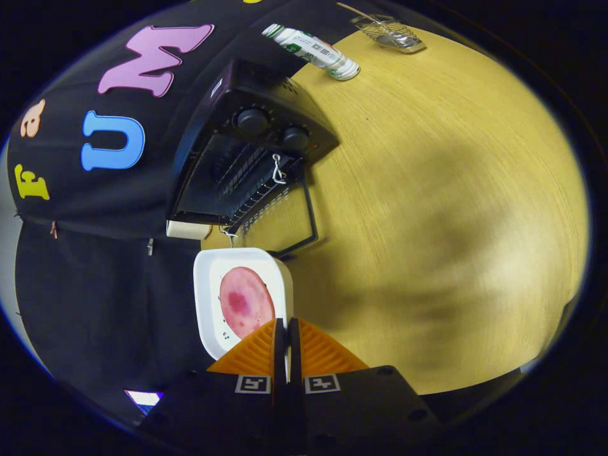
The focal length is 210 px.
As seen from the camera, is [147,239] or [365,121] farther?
[147,239]

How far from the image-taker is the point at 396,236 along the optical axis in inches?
8.86

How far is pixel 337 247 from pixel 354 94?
0.29 m

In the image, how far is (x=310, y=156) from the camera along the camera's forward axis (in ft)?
0.96

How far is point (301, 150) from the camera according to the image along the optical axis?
0.848 feet

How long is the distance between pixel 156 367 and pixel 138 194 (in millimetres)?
971

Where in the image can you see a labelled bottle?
[313, 52]

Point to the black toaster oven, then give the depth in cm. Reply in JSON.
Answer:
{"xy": [249, 143], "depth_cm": 23.6}

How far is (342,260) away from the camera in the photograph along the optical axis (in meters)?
0.28

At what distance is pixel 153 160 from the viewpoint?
0.64 m

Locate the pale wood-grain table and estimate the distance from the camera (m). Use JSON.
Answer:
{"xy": [437, 209], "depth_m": 0.187}

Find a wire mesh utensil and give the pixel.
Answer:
(390, 33)

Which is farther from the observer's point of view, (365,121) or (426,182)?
(365,121)

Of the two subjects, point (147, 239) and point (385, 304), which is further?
point (147, 239)

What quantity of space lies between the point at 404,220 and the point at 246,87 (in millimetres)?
242

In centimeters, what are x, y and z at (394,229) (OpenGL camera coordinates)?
(10.6, -0.1, -22.9)

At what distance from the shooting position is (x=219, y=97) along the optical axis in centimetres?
16.4

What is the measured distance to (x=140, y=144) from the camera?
21.47 inches

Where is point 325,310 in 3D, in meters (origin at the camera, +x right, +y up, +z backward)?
(0.035, -0.143, -0.291)

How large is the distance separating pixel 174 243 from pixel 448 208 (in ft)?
3.82

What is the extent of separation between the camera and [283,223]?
380mm
